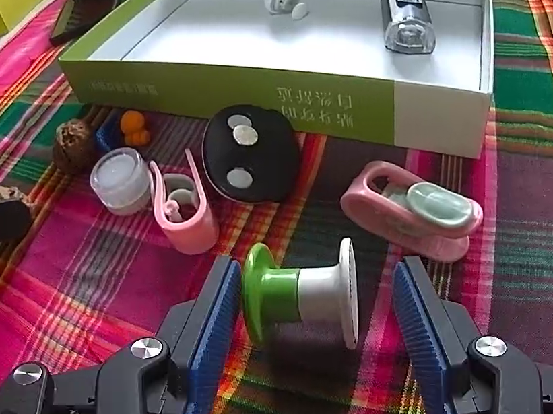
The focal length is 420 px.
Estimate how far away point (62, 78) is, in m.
0.283
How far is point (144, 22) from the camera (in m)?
0.285
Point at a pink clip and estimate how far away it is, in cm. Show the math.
Position in the image: (419, 215)
Endpoints: (351, 185), (469, 238)
Span in pixels = sqrt((469 - 351)^2 + (238 - 185)^2) = 129 px
True span: about 4.4 cm
Depth = focal length * true span / span in pixels = 420 * 4.4 / 129 = 14.3 cm
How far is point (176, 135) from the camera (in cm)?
20.9
